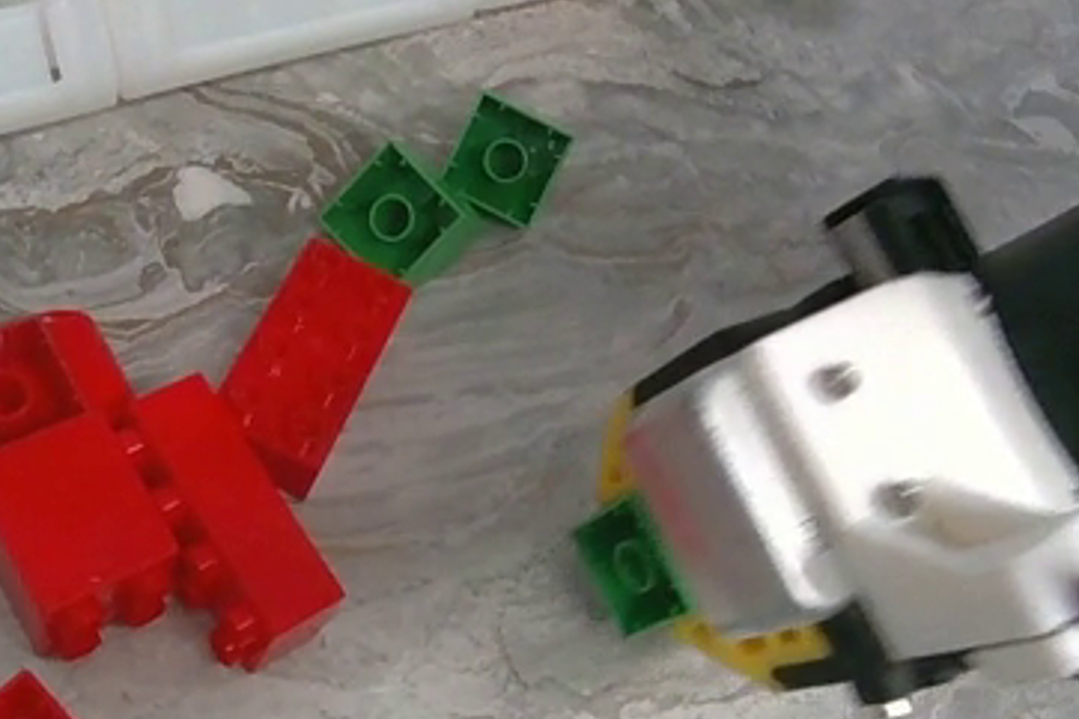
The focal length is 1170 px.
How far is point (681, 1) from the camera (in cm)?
45.2
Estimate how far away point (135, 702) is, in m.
0.265
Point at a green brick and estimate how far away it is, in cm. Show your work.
Pixel: (621, 550)
Endpoints: (603, 511), (659, 624)
Apparent size = √((659 - 603)² + (624 - 511)²) = 126 px
Actual size ≈ 3.1 cm
Distance = focal length · actual size / apparent size = 1170 · 3.1 / 126 = 28.8 cm
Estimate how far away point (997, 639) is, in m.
0.163
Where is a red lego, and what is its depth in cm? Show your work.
Pixel: (251, 568)
Endpoints: (142, 397), (291, 642)
Apparent size = √((291 - 142)² + (642 - 397)²) = 287 px
Actual size ≈ 6.5 cm
Distance = focal length · actual size / apparent size = 1170 · 6.5 / 287 = 26.5 cm
